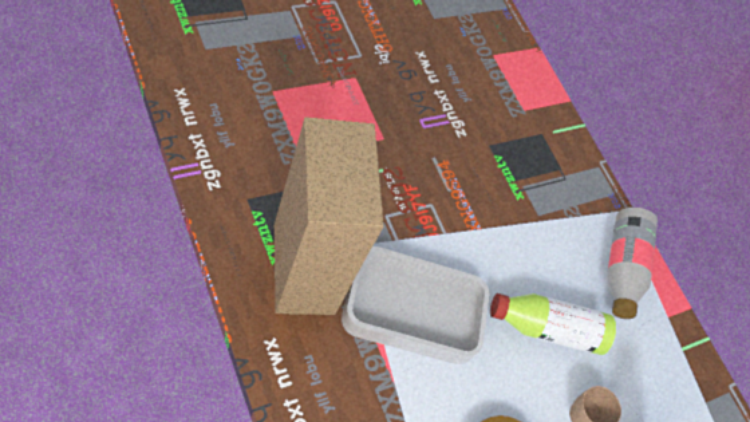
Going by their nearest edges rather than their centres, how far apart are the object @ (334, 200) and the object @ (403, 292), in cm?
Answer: 0.8
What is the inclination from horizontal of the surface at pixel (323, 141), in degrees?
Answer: 0
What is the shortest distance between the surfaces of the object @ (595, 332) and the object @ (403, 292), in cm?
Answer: 1.0
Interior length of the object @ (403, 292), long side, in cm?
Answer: 15.0
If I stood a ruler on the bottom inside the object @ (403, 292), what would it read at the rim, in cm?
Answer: 2.5
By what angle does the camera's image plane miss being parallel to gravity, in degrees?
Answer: 57
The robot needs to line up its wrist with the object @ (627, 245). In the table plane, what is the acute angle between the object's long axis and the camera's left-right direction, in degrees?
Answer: 73
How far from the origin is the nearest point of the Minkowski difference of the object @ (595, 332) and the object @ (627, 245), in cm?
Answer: 1.5
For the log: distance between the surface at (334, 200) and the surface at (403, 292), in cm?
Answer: 24.6
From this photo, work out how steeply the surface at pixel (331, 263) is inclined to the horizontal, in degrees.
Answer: 90
